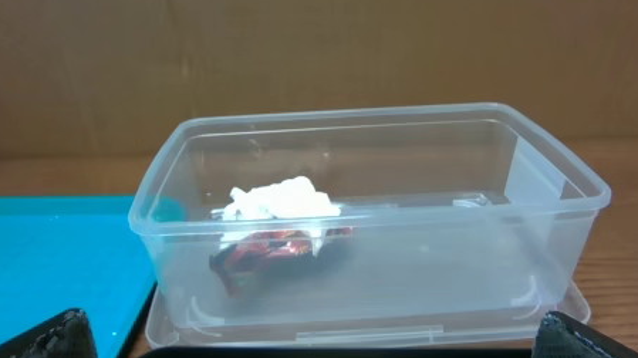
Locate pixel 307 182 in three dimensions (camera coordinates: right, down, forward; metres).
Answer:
(-0.011, 0.003, 0.443)

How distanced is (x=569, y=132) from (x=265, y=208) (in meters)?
0.45

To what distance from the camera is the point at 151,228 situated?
28.3 centimetres

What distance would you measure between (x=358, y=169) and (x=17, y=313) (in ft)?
1.04

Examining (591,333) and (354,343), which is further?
(354,343)

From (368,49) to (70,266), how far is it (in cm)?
40.5

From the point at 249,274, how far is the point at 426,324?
0.13 meters

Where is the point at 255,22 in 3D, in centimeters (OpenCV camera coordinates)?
(-7.7, -19.0, 55.1)

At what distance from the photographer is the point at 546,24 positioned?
55.7 cm

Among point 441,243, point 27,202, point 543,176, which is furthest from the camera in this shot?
point 27,202

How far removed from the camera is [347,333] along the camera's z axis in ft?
1.07

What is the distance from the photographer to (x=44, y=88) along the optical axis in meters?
0.59

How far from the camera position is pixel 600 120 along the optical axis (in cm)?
61.8

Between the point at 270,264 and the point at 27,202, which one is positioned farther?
the point at 27,202

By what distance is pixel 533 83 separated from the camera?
59.2cm

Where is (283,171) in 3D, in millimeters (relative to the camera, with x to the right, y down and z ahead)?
(-35, -8, 461)

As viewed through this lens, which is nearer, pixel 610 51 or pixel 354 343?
pixel 354 343

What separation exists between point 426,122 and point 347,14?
19.0 cm

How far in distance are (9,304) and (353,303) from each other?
0.28m

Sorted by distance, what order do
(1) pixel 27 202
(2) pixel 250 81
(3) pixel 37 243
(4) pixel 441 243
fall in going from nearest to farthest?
1. (4) pixel 441 243
2. (3) pixel 37 243
3. (1) pixel 27 202
4. (2) pixel 250 81

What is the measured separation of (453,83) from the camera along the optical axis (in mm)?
591

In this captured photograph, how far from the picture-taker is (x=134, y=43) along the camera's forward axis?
0.56m

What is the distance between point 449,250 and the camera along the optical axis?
30.1cm
